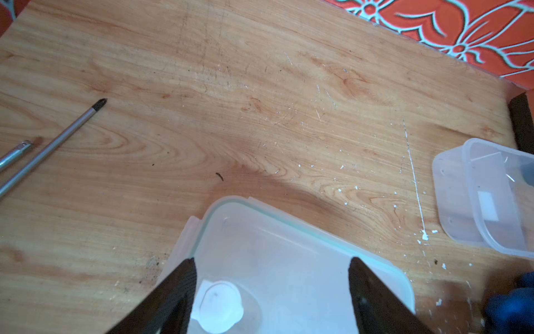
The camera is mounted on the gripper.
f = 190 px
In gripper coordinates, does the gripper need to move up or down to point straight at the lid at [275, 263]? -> Down.
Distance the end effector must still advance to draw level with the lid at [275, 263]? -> 7.7 cm.
